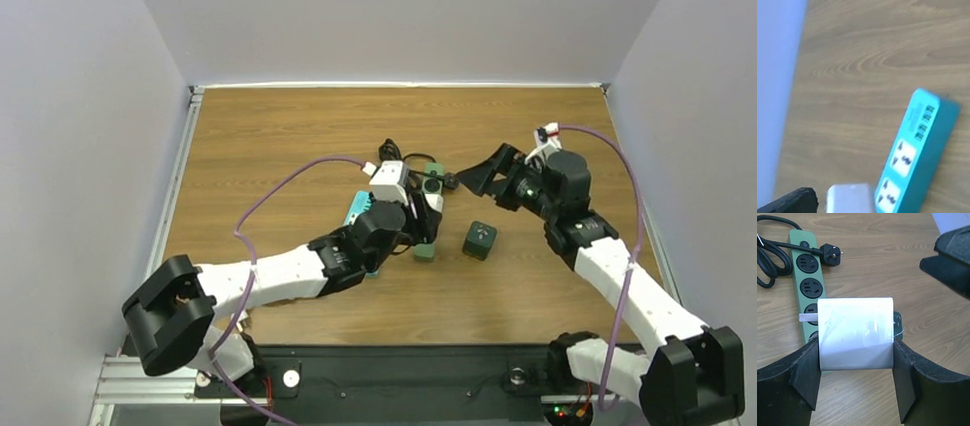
Input: How far off is the spot at pixel column 863, row 124 from the teal power strip near column 913, row 151?
Options: 70.6 cm | 33.6 cm | 7.6 cm | 16.0 cm
Output: 16.0 cm
Input: farther from camera: the spot at pixel column 924, row 63 or the teal power strip near column 913, row 151?
Options: the teal power strip near column 913, row 151 | the spot at pixel column 924, row 63
Output: the spot at pixel column 924, row 63
Input: Compute the norm of the vector from the spot at pixel column 871, row 192 to the spot at pixel column 819, row 58.
Options: 188.2 cm | 26.8 cm | 51.3 cm | 98.2 cm
Output: 51.3 cm
